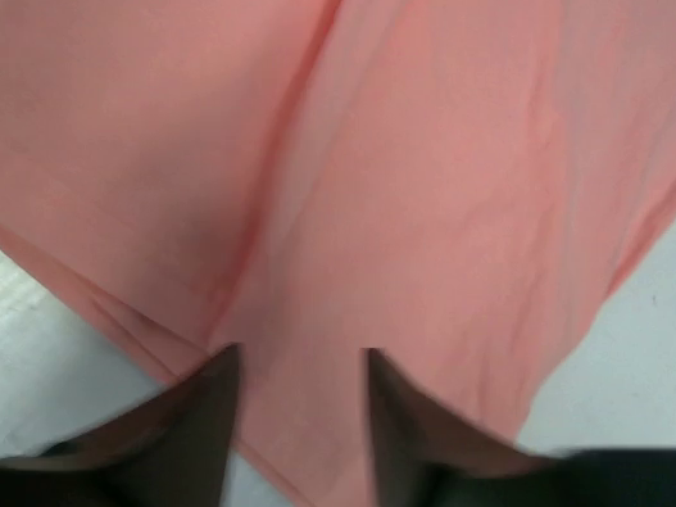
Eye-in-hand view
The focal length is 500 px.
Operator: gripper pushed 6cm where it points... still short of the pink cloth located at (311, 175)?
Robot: Yes
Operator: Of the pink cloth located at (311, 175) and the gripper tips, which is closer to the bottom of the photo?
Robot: The gripper tips
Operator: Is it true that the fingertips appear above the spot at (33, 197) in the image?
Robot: No
